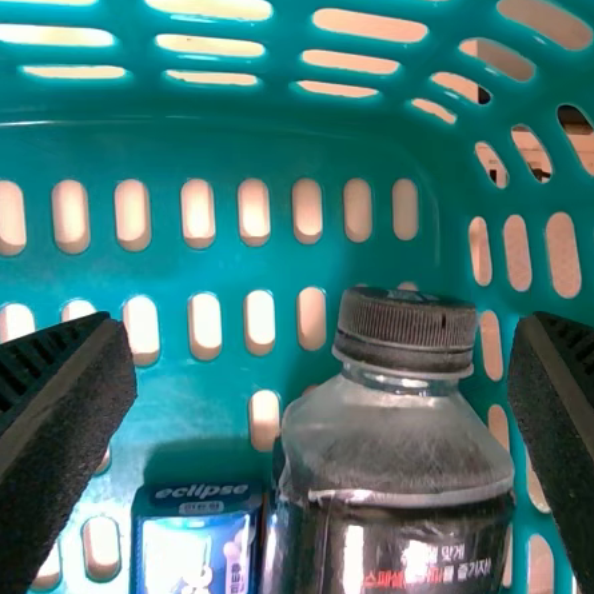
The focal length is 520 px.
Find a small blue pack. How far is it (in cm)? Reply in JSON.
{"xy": [195, 530], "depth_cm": 15.5}
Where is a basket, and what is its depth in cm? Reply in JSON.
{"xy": [192, 152], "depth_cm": 16.8}
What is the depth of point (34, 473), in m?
0.08
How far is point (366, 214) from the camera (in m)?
0.18
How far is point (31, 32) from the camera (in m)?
0.12
